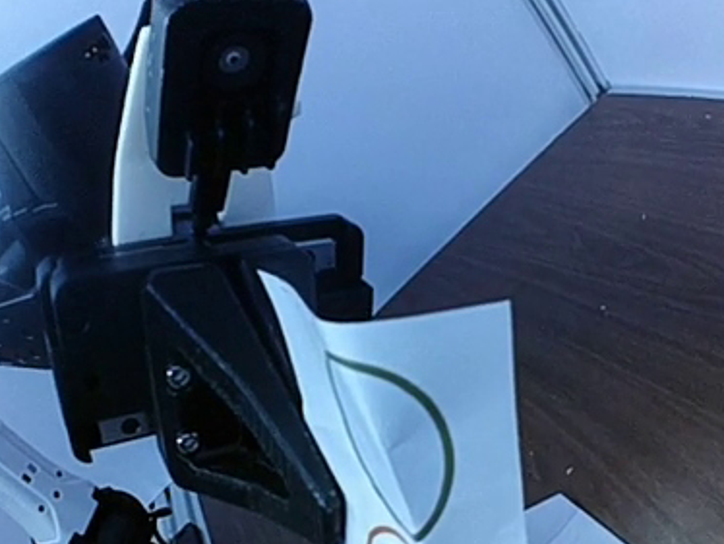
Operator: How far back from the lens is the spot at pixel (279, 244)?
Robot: 7.2 inches
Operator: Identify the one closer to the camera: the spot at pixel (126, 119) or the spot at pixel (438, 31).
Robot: The spot at pixel (126, 119)
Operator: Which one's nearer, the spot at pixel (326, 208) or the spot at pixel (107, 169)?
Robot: The spot at pixel (107, 169)
